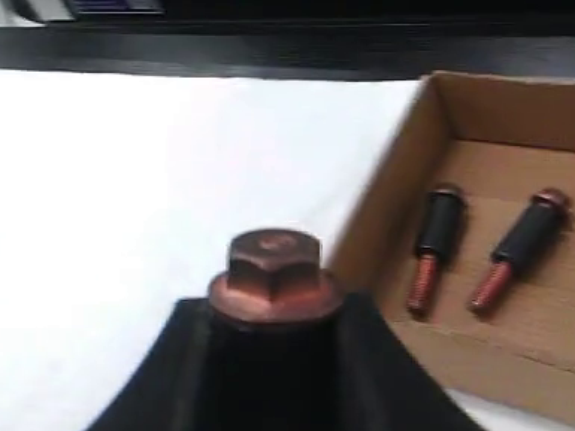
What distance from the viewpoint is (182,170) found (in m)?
0.441

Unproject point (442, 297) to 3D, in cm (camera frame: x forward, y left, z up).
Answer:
(34.8, -7.2, -3.8)

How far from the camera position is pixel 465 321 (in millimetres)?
338

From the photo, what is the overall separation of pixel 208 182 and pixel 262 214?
0.045 metres

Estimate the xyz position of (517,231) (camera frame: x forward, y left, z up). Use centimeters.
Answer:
(35.0, -10.8, -0.7)

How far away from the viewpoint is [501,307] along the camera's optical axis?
1.107 ft

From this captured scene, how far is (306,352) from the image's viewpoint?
0.342 ft

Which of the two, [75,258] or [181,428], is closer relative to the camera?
[181,428]

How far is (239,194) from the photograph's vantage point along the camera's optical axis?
41.7cm

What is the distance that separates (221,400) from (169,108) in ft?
1.282

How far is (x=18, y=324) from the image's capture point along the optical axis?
0.404 meters

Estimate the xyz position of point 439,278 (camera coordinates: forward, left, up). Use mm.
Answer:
(355, -72, -29)

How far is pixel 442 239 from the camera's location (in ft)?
1.171

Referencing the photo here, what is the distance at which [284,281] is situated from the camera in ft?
0.344

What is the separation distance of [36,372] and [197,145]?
15.9 cm

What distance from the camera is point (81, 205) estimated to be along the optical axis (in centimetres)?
45.0

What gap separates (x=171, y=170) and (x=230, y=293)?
34.5 centimetres

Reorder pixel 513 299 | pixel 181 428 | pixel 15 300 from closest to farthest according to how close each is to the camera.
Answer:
pixel 181 428, pixel 513 299, pixel 15 300

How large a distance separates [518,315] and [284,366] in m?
0.252

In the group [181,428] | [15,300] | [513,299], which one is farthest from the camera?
[15,300]

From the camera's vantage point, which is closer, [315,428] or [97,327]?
[315,428]

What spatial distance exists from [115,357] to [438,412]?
0.304 metres

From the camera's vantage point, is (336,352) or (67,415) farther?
(67,415)
